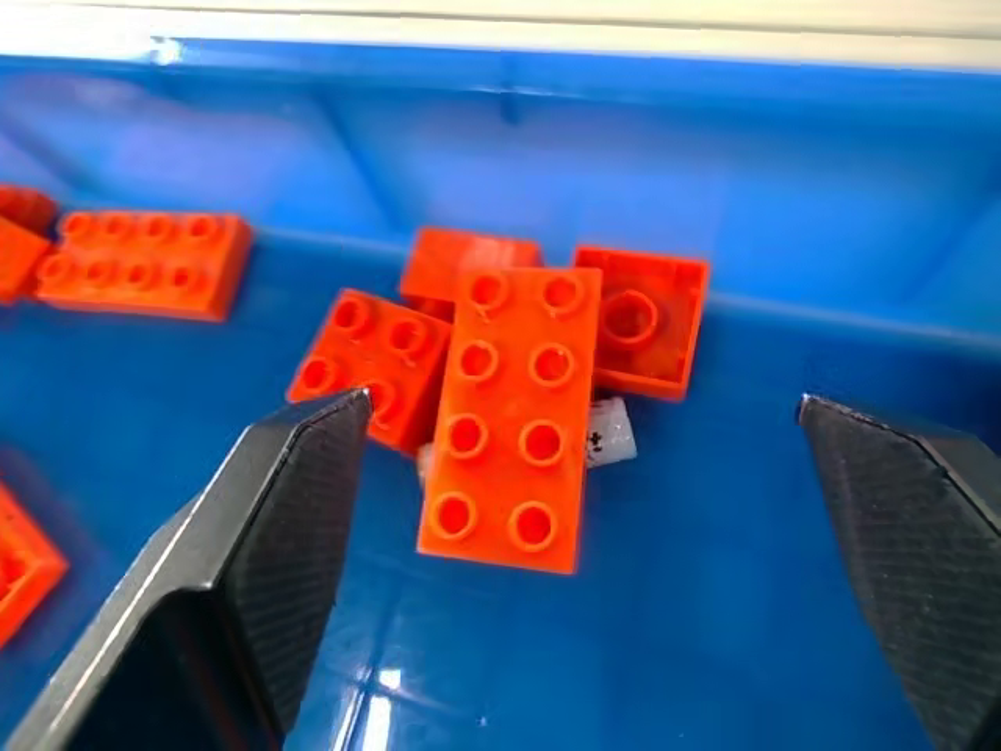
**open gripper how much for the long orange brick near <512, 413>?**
2.9 cm wide.

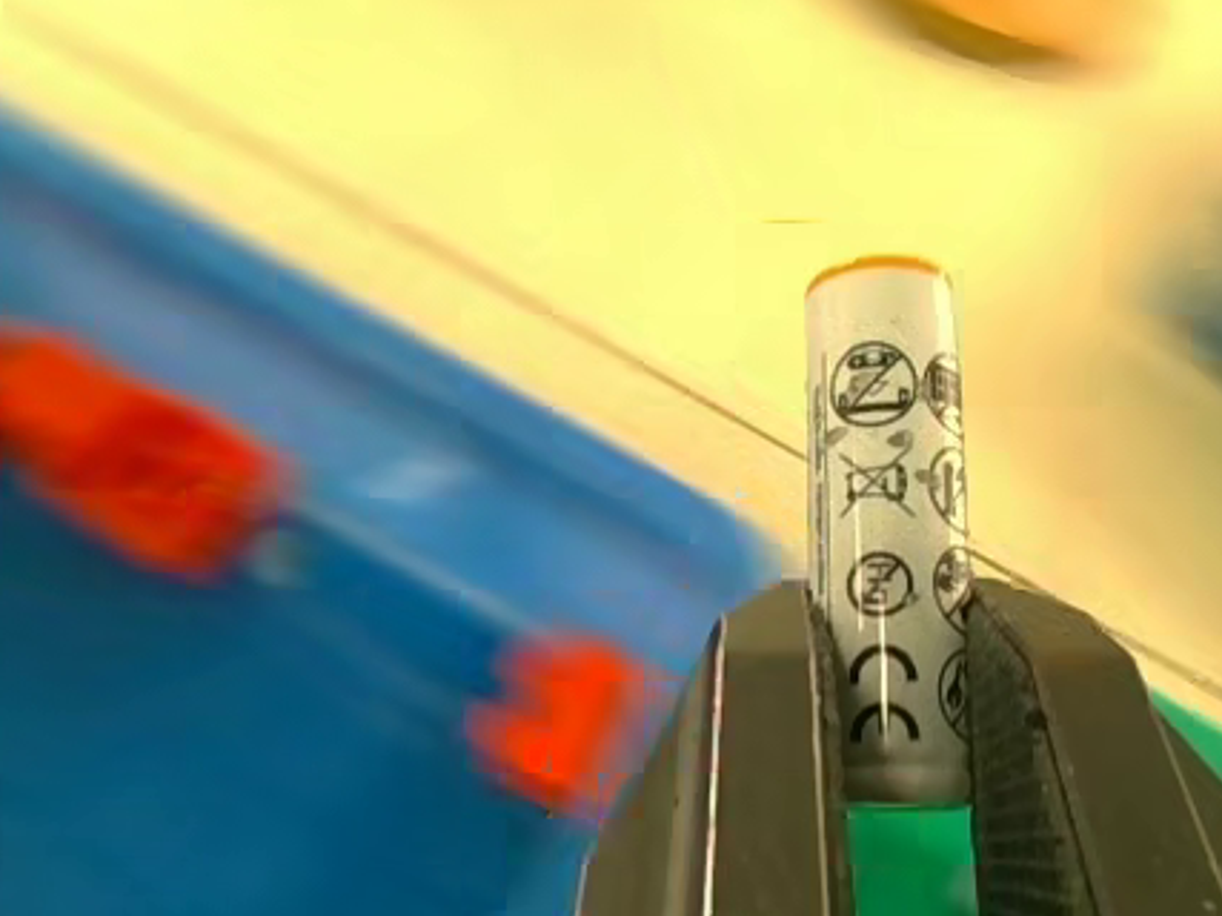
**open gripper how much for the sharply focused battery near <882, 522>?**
1.4 cm wide.

